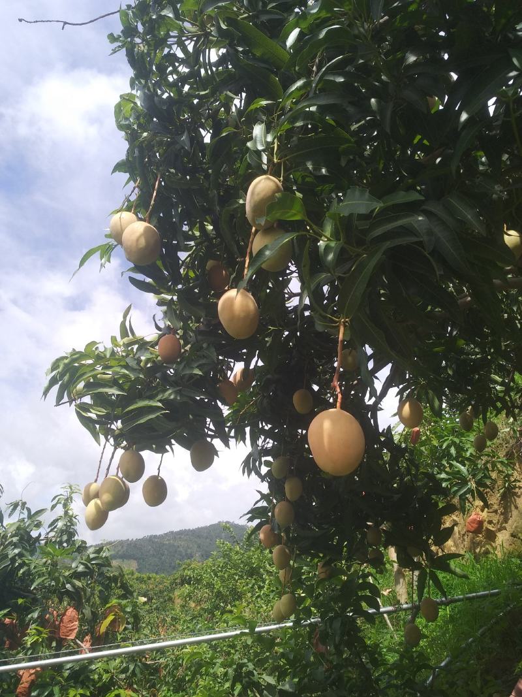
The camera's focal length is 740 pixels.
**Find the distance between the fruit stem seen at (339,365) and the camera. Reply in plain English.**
The depth is 145cm.

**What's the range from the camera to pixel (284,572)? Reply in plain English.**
Looks like 249cm.

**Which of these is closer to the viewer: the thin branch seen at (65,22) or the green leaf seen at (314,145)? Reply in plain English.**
I'd say the green leaf.

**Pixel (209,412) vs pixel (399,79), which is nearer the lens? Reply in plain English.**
Pixel (399,79), it seems.

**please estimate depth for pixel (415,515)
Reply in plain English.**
Estimated at 247cm.

